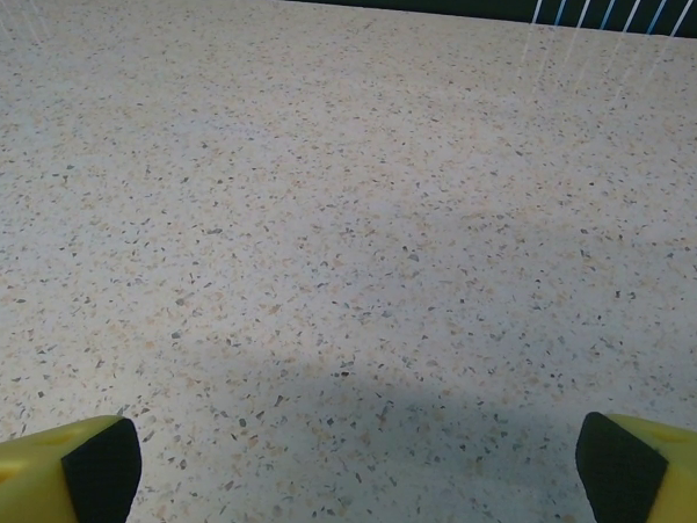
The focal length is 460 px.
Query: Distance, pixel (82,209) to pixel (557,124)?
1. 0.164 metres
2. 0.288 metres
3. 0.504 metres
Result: 2
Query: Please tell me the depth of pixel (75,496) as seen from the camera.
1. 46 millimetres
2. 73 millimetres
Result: 2
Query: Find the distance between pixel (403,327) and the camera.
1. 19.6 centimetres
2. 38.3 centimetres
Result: 1
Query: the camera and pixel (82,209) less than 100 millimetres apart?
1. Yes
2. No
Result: 2
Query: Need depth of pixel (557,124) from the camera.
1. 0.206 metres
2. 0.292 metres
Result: 2
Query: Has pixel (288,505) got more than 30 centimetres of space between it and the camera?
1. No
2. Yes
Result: 1
